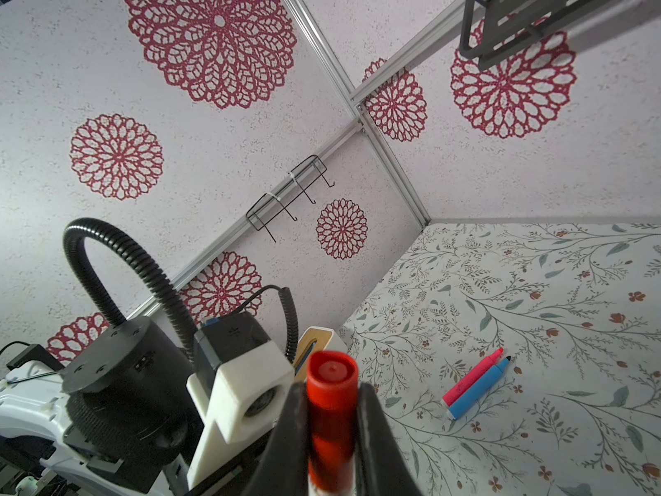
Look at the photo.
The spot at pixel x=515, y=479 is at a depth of 31.9 cm.
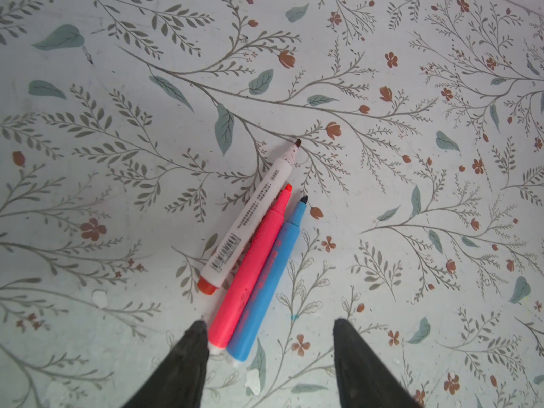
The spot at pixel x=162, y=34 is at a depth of 18.6 cm.
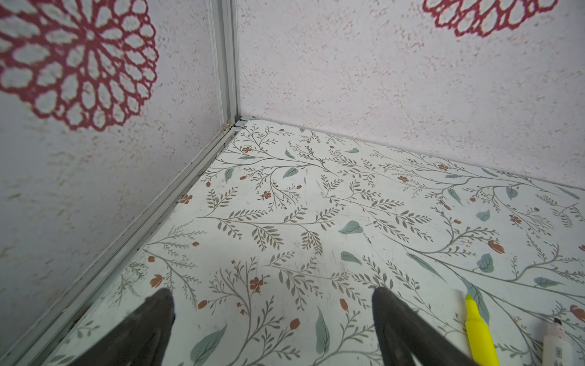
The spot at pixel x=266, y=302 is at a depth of 19.3 cm.
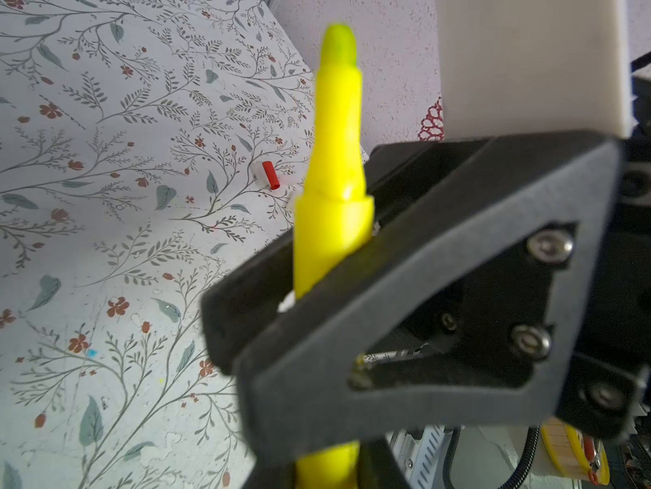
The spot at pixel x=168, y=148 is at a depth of 33.9 cm.
